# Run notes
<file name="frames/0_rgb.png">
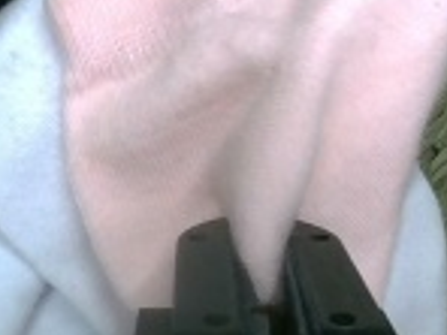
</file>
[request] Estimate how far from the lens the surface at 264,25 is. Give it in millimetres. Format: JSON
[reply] {"result_mm": 104}
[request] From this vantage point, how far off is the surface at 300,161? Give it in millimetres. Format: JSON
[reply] {"result_mm": 101}
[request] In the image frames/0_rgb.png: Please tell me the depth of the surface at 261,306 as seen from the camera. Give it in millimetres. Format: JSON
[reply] {"result_mm": 97}
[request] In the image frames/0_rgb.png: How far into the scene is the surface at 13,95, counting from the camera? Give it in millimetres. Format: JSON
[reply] {"result_mm": 126}
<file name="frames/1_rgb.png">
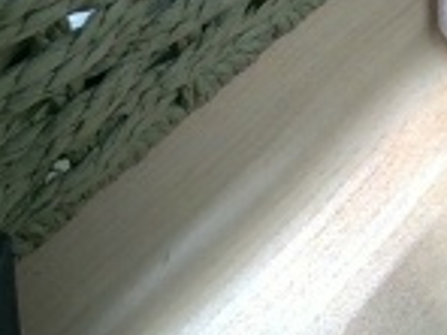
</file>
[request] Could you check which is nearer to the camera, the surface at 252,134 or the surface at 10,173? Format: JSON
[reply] {"result": "surface at 10,173"}
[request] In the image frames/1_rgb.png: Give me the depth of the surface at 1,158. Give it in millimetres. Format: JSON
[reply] {"result_mm": 92}
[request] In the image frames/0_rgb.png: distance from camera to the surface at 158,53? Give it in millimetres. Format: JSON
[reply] {"result_mm": 109}
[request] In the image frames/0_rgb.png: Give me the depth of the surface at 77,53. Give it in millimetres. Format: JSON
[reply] {"result_mm": 109}
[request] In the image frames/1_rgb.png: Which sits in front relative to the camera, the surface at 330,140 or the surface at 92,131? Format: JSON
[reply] {"result": "surface at 92,131"}
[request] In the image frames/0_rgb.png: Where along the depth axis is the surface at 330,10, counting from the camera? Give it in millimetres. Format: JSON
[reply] {"result_mm": 102}
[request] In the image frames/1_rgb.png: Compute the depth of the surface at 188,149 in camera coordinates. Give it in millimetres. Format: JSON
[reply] {"result_mm": 124}
